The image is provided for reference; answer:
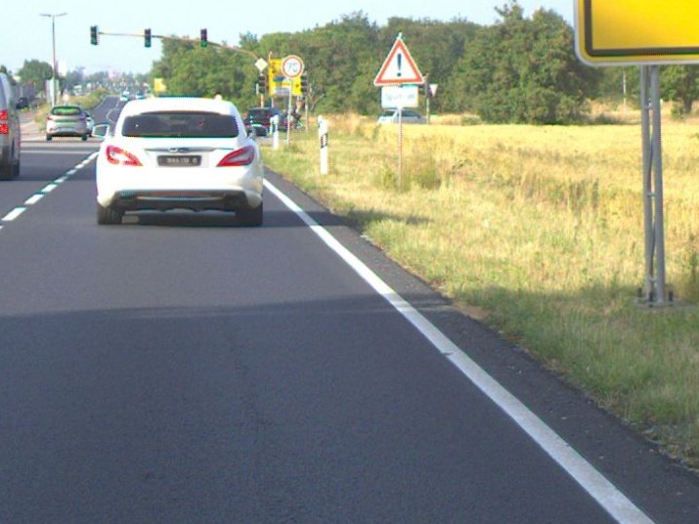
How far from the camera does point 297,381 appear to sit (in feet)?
56.9

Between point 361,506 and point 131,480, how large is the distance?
98 cm

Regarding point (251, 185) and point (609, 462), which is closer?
point (609, 462)

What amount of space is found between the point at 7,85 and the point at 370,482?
145 feet

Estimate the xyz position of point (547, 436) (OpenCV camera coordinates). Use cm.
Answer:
(86, 75, 1457)

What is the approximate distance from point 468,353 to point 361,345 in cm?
90

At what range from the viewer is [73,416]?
15.3 metres

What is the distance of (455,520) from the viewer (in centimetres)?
1172

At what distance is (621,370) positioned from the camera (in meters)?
17.3

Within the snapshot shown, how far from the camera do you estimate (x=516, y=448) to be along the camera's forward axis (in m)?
14.2

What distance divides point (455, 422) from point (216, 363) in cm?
349

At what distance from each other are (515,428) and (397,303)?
8.50 meters

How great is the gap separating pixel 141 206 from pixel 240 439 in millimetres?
22394

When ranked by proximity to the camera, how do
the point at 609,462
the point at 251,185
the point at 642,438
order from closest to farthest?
the point at 609,462 → the point at 642,438 → the point at 251,185

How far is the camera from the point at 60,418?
49.9ft

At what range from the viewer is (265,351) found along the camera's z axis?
19289mm

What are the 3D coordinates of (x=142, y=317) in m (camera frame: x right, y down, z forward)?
(-1.35, 0.36, 21.82)

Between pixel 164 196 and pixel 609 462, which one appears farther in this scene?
pixel 164 196

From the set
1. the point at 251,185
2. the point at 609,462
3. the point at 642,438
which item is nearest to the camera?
the point at 609,462

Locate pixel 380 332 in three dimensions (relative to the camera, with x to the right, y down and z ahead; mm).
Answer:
(188, 432, 20515)

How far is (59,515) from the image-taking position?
11.8m

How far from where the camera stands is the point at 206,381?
56.6 ft
